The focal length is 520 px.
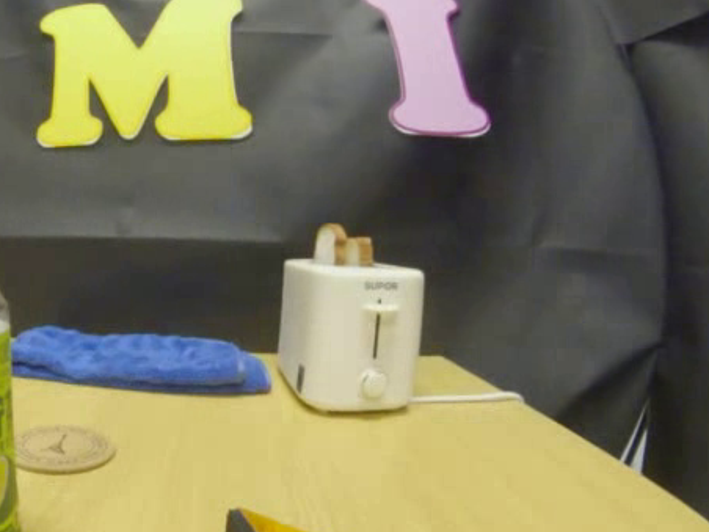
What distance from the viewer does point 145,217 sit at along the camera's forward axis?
2.252ft

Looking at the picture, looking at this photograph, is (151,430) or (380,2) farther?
(380,2)

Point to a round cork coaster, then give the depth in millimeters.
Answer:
(65, 448), 324 millimeters

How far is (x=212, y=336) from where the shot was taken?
0.72m

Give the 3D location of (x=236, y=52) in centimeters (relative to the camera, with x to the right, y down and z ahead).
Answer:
(-15.4, -38.6, 72.8)

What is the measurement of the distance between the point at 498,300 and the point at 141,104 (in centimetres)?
65.2

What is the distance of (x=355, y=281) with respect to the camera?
0.49 m

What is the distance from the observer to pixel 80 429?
1.205ft

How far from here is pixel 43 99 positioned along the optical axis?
26.41 inches

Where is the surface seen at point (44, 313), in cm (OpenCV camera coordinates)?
(-47.5, 8.3, 66.5)

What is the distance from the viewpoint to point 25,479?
268 millimetres

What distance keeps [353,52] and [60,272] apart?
0.62 m

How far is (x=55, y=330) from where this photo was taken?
1.828 feet

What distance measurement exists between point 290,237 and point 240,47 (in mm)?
355

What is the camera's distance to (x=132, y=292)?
2.257 feet

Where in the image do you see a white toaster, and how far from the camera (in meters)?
(350, 335), 0.495 meters

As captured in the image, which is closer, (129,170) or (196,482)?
(196,482)

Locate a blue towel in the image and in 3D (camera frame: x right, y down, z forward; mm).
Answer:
[137, 360], at (-246, 125, 529)

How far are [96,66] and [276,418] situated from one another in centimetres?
67.0

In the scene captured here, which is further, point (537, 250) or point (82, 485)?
point (537, 250)
